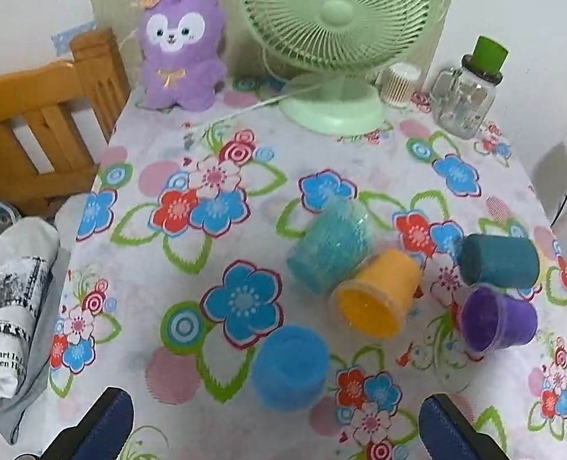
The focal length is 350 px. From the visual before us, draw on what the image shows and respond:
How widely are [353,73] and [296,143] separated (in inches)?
5.27

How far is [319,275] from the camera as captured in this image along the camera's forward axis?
0.323 meters

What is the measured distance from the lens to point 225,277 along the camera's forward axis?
0.367 metres

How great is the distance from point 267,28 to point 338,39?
8.4 centimetres

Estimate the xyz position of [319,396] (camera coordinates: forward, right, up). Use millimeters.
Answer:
(299, 36, -157)

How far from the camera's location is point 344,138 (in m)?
0.508

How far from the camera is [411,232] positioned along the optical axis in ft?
1.365

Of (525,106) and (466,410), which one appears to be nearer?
(466,410)

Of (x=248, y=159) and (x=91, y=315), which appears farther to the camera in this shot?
(x=248, y=159)

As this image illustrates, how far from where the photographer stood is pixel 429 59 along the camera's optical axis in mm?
564

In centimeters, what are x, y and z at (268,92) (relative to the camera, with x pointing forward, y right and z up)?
(56.9, -2.4, 24.2)

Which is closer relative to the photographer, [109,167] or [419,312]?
[419,312]

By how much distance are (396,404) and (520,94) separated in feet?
2.355

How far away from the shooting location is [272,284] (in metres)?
0.365

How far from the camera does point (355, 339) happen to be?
335mm

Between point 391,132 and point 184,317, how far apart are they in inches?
16.55

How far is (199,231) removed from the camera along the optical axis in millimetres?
399
